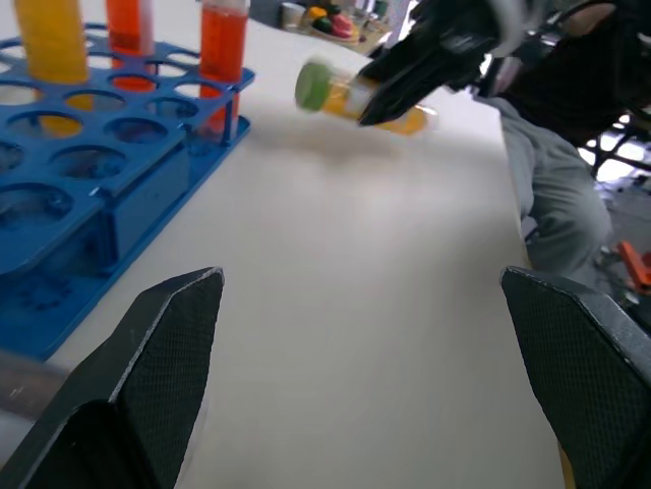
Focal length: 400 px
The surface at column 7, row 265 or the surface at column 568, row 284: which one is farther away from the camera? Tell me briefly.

Farther: the surface at column 7, row 265

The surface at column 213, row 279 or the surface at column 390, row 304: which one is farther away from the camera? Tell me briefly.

Farther: the surface at column 390, row 304

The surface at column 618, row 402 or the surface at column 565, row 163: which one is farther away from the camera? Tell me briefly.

Farther: the surface at column 565, row 163

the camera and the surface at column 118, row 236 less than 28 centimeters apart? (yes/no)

Yes.

